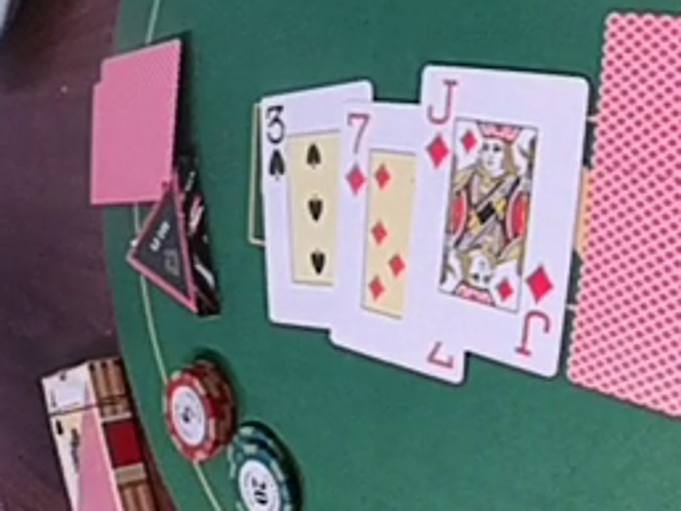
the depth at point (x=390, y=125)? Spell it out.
thirty centimetres
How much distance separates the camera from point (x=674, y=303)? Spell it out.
twenty-three centimetres
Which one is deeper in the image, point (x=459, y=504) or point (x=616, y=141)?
point (x=459, y=504)
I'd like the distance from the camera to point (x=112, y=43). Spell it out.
forty-five centimetres
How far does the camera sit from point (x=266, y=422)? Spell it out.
thirty-seven centimetres
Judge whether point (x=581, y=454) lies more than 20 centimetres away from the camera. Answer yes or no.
yes
